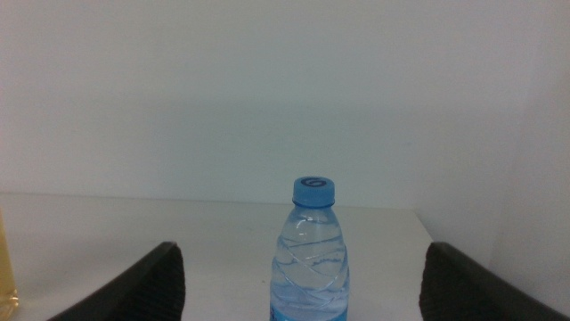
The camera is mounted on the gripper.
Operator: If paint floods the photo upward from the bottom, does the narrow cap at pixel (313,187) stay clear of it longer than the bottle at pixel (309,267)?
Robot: yes
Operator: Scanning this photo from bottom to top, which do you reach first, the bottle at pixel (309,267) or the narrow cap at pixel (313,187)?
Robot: the bottle
